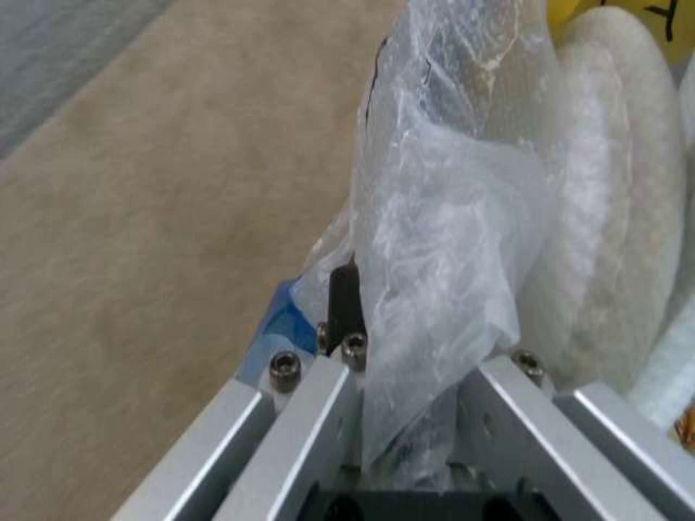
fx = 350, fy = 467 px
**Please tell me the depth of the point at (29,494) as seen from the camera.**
About 30.2 cm.

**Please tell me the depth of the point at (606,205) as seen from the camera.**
About 12.5 cm.

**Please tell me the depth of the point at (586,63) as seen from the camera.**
About 13.6 cm.

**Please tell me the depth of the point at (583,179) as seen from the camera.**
About 13.0 cm.

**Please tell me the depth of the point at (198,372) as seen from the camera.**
About 37.3 cm.

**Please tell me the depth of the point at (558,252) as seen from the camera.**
About 12.7 cm.

